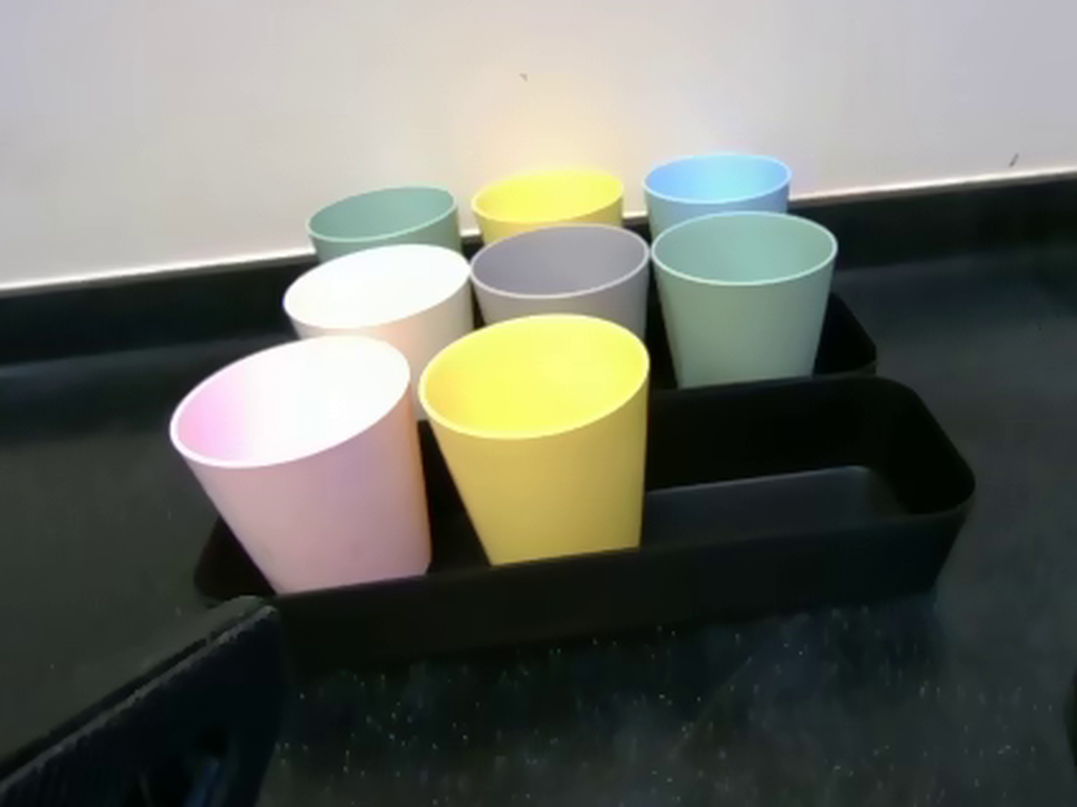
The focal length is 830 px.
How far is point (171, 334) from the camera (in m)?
0.53
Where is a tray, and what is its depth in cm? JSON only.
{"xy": [808, 472], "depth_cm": 36.4}
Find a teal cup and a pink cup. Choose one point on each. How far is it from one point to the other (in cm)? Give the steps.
Teal cup: at (739, 260), depth ≈ 41.6 cm
Pink cup: at (291, 426), depth ≈ 31.0 cm
Offset across the image ≈ 20.0 cm
Depth offset = 41.6 − 31.0 = 10.6 cm
Distance = √(offset across the image² + depth offset²) = √(20.0² + 10.6²) = 22.6 cm
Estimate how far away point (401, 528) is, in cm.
29.4
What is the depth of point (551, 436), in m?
0.25
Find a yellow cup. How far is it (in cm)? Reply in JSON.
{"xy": [535, 383], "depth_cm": 31.7}
